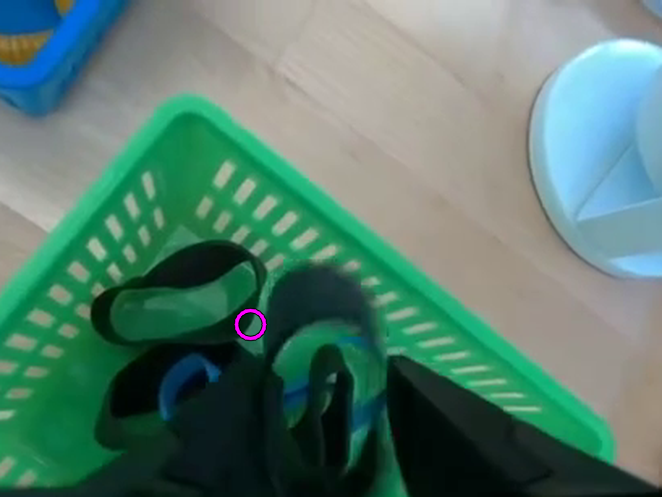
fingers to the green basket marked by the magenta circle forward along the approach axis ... 4.6 centimetres
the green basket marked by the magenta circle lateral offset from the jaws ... 2.0 centimetres left
